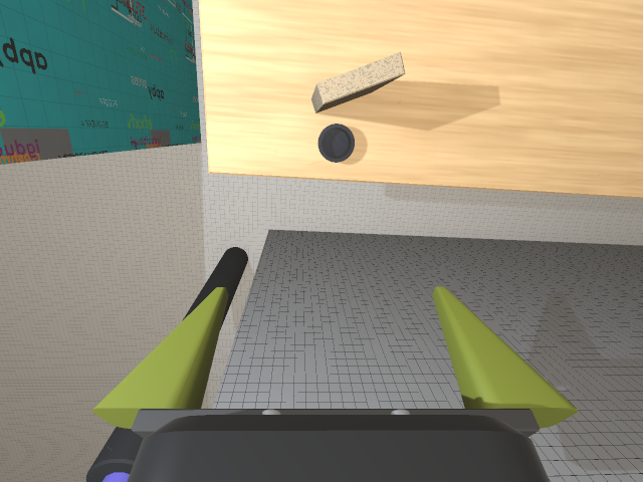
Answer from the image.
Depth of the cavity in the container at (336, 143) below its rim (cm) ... 1.3 centimeters
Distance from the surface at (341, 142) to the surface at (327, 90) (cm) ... 10.2 centimeters
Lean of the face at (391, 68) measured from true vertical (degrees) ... 90°
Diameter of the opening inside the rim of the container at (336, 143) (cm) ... 2.7 centimeters
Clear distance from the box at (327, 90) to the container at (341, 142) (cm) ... 1.4 centimeters
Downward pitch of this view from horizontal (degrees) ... 70°
